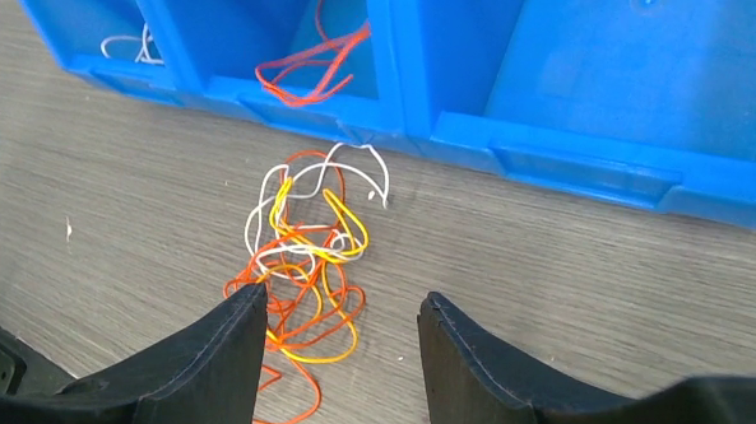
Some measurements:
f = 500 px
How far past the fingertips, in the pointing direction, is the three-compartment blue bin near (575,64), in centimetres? 15.6 cm
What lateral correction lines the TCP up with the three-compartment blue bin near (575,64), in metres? 0.120 m right
